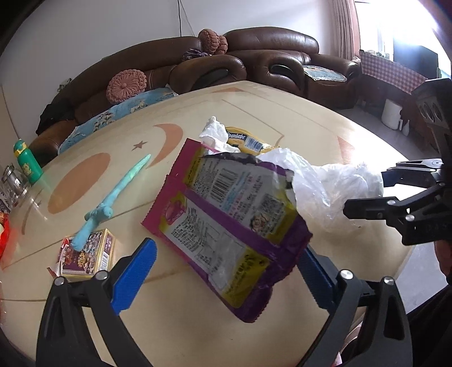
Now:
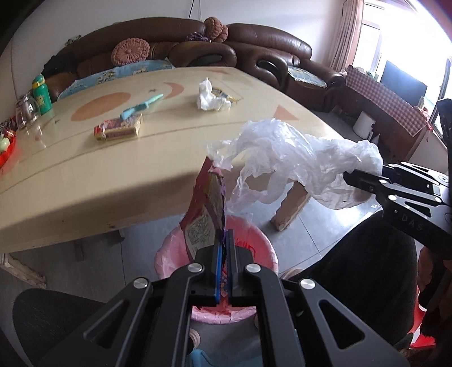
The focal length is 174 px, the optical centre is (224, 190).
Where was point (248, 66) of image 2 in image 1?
[261, 75]
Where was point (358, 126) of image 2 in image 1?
[386, 117]
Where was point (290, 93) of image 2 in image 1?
[313, 96]
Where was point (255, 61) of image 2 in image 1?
[266, 67]
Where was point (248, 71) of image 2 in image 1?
[262, 80]
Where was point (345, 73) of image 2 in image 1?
[359, 60]
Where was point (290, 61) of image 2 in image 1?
[301, 60]
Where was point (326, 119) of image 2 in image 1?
[354, 118]
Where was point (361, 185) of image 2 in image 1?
moved
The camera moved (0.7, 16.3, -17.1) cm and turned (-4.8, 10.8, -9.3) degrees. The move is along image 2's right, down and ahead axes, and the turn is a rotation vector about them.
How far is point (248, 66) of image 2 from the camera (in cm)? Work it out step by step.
In image 1: (261, 75)
Lens distortion: too large to triangulate
Estimated depth ≈ 116.1 cm
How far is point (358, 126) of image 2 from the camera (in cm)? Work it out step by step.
In image 1: (386, 117)
Lens distortion: too large to triangulate
Estimated depth ≈ 158.3 cm
